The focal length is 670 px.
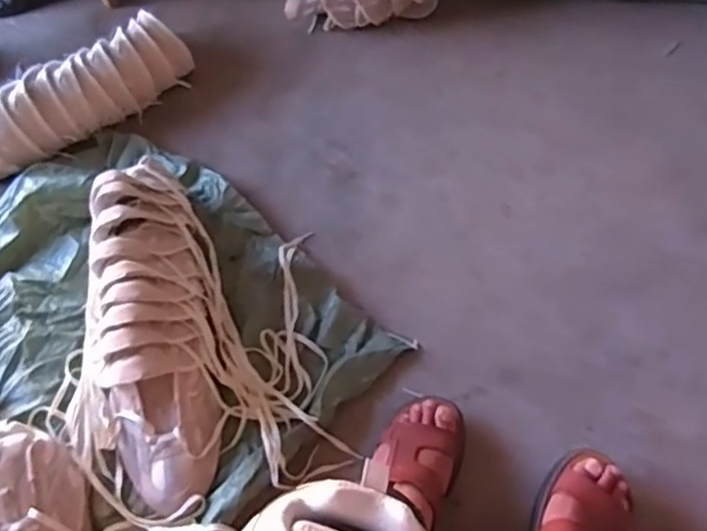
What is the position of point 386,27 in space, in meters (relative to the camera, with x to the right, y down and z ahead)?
(0.074, -0.548, 1.524)

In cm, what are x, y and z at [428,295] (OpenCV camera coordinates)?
(11.7, 4.5, 110.7)

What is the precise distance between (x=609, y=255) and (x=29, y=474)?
944 mm

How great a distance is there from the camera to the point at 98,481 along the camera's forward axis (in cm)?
91.8

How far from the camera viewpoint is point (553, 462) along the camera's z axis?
96.4 cm

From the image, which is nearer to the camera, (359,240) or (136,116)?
(359,240)

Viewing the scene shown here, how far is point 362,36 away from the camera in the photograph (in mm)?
1514

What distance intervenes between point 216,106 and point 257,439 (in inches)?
29.21

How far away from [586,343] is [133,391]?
26.38 inches

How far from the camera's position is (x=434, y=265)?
1.125 metres

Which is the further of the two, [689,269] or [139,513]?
[689,269]

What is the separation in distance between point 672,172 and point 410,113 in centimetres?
47.7

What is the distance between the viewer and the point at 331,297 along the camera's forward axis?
1.090 meters

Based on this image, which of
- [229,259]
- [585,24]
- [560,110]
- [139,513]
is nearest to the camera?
[139,513]

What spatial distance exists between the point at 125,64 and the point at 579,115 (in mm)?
888

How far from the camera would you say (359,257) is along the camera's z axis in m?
1.173

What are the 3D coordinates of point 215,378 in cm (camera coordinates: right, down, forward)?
(-20.2, 16.3, 97.3)

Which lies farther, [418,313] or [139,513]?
[418,313]

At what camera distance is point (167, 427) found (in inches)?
36.31

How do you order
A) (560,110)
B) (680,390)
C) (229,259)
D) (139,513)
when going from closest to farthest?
(139,513), (680,390), (229,259), (560,110)

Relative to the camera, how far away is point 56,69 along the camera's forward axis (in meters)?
1.224

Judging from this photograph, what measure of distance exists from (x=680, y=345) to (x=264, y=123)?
831mm

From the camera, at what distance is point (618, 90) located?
136.1cm
